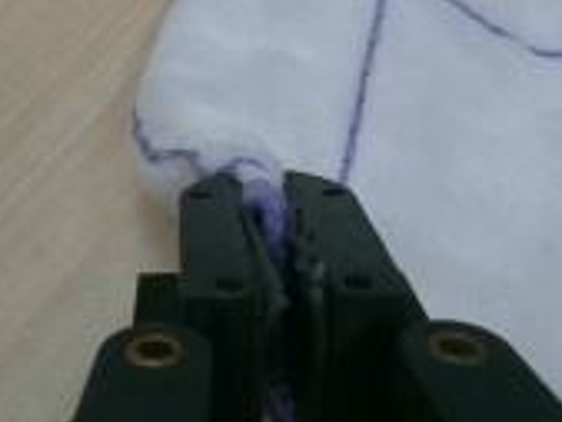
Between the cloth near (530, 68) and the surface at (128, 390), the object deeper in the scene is the cloth near (530, 68).
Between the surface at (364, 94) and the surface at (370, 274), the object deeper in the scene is the surface at (364, 94).
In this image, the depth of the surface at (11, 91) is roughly 135 millimetres.
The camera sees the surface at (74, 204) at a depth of 126 millimetres.
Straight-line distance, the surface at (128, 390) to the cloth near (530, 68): 112 millimetres.
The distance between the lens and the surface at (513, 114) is 137 millimetres.
